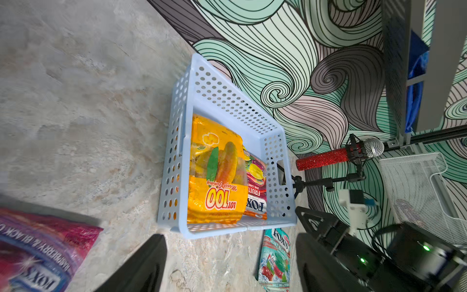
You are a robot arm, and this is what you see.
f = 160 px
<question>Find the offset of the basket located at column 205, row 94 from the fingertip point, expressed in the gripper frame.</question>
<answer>5.7 cm to the left, 2.3 cm up, 31.4 cm forward</answer>
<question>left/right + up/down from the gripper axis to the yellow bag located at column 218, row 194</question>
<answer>2.1 cm to the left, 9.3 cm down</answer>
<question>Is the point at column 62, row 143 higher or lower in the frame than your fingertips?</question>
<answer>Higher</answer>
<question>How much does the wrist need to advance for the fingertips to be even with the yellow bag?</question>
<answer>Around 14.3 cm</answer>
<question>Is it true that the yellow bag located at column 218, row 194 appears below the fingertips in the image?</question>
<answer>No</answer>
